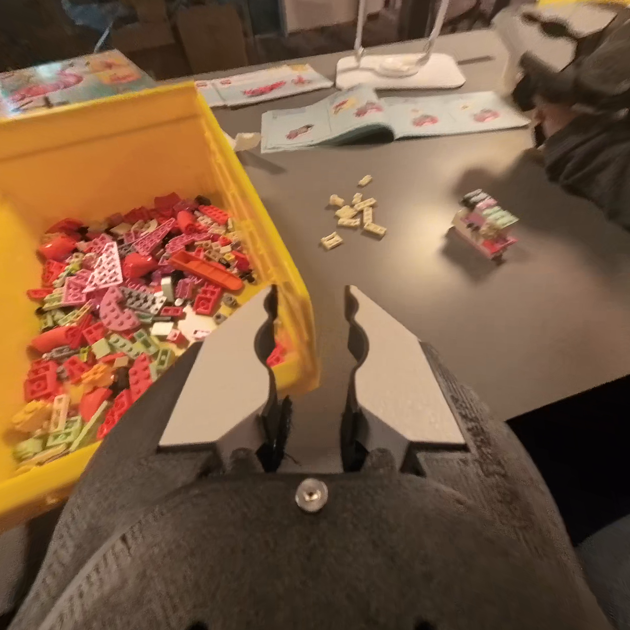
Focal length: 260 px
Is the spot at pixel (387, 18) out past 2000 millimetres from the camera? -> Yes
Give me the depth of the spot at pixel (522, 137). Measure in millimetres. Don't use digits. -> Three hundred sixty-six millimetres
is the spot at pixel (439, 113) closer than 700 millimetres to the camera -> Yes
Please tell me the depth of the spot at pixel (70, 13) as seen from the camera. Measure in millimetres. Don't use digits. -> Two thousand seven hundred twenty-six millimetres
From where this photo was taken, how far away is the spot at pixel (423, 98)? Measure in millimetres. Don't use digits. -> Four hundred thirty-nine millimetres
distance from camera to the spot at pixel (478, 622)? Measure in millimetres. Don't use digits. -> Thirty-seven millimetres
